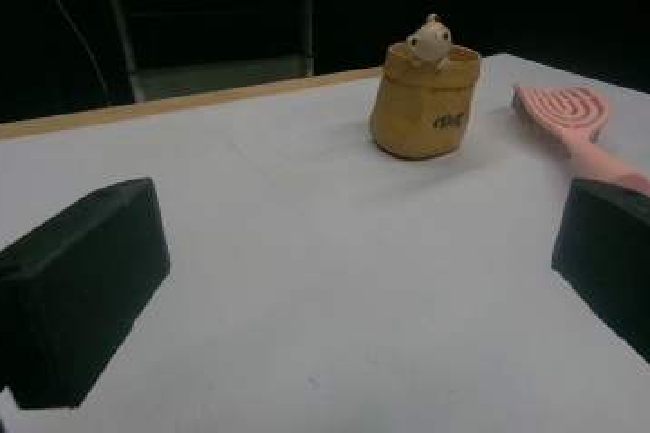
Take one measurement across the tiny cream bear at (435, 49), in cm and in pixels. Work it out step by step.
Actual size ≈ 3.3 cm
Opposite edges: (416, 31), (449, 62)
Size in the image = sqrt((449 - 416)^2 + (62 - 31)^2) = 45 px
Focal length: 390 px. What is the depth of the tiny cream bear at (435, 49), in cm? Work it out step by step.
Depth = focal length * actual size / size in the image = 390 * 3.3 / 45 = 28.6 cm
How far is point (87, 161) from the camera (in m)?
0.300
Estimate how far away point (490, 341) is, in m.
0.182
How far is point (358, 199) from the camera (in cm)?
27.7
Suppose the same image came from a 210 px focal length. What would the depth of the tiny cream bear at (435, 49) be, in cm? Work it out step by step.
Depth = focal length * actual size / size in the image = 210 * 3.3 / 45 = 15.4 cm
